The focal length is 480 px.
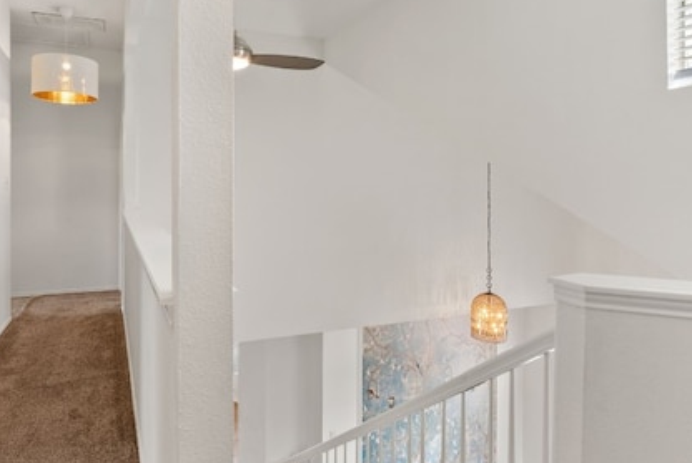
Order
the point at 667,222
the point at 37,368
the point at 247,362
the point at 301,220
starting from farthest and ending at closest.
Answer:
the point at 247,362 > the point at 301,220 > the point at 37,368 > the point at 667,222

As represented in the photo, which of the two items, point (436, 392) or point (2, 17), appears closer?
point (436, 392)

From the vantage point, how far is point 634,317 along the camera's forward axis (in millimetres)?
1120

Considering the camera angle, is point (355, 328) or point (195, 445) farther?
point (355, 328)

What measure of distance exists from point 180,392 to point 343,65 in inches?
157

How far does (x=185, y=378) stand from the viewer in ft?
3.27

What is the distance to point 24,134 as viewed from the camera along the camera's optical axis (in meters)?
4.92

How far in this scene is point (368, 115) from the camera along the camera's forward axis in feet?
17.3

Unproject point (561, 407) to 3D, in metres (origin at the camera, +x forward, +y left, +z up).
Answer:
(1.21, -0.48, -0.40)

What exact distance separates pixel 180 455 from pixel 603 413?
3.01ft

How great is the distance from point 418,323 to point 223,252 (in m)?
5.75

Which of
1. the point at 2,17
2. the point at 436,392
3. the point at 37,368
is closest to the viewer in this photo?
the point at 436,392

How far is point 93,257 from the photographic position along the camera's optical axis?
17.7 feet

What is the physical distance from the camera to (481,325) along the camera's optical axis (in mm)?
4509

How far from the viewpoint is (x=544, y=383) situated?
1333mm

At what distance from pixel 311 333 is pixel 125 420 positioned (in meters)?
3.24

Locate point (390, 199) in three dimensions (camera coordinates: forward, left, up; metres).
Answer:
(5.55, -0.46, 0.38)

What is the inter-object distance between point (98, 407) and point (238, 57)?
2128mm

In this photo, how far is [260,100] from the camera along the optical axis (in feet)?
15.4

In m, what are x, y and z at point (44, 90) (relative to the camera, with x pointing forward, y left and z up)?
(3.23, 2.24, 1.04)

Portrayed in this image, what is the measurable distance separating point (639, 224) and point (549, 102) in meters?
0.77

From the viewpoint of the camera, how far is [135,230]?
2.67 meters

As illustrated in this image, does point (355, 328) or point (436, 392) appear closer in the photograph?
point (436, 392)
